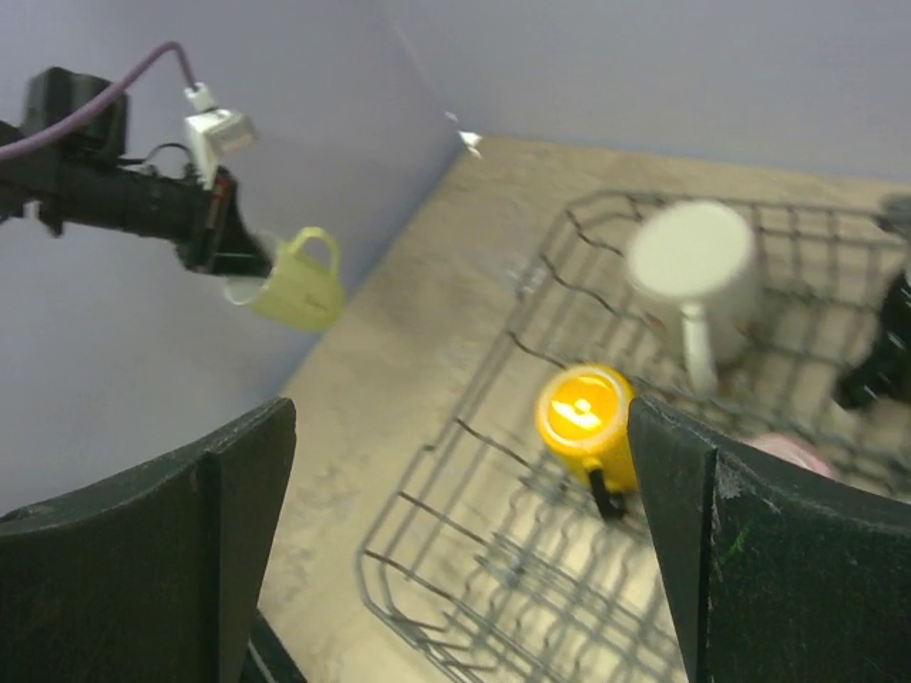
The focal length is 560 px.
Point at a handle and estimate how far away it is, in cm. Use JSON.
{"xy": [698, 345], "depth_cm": 42.4}
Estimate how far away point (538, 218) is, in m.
0.724
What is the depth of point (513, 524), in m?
0.527
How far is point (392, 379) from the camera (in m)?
0.708
